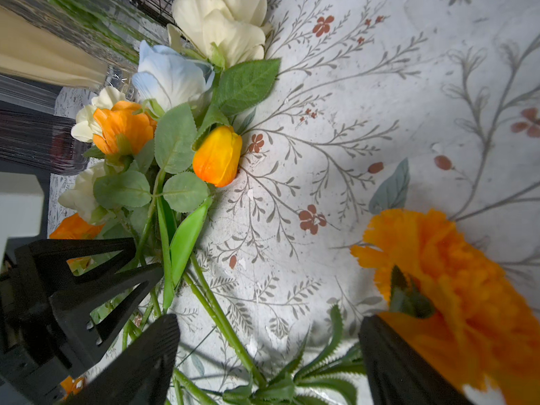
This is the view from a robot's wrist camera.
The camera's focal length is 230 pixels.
1. vertical gripper-frame offset to the orange bud at (216,159)? Answer in a sentence.
The up/down offset of the orange bud at (216,159) from the tool axis, in the end effector's frame, is 3.2 centimeters up.
2. In the left-right direction, how far is the ruffled orange marigold at (127,129) from the fingers? Answer in a sentence.
Taken left-right from the claw, the ruffled orange marigold at (127,129) is located 15.9 centimeters left.
3. Depth reading at the ruffled orange marigold at (127,129)? Answer in a sentence.
The distance from the camera to the ruffled orange marigold at (127,129) is 25.2 centimeters.
4. Give me the side offset to the orange bud at (216,159), measured from the fingertips. Answer in a sentence.
Measured sideways from the fingers, the position of the orange bud at (216,159) is 4.3 centimeters left.
5. Along the gripper's pointing direction, how far is the fingertip plane from the orange bud at (216,159)? Answer in a sentence.
Depth-wise, along the approach, the orange bud at (216,159) lies in front of the fingers by 10.5 centimeters.
